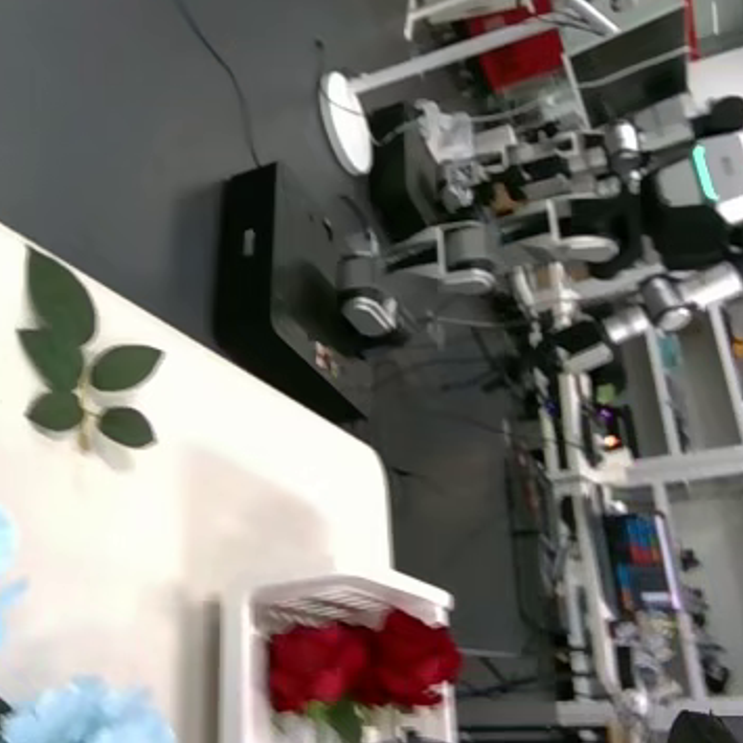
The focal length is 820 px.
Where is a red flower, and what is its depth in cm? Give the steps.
Location: (302, 664)
Endpoints: (268, 668), (363, 668)
Apparent size = 363 - 268 = 95 px
Actual size ≈ 8.0 cm
Distance = focal length * actual size / apparent size = 820 * 8.0 / 95 = 69.1 cm
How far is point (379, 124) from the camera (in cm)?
401.6
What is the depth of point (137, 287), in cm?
199.8
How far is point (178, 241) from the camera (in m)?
2.216
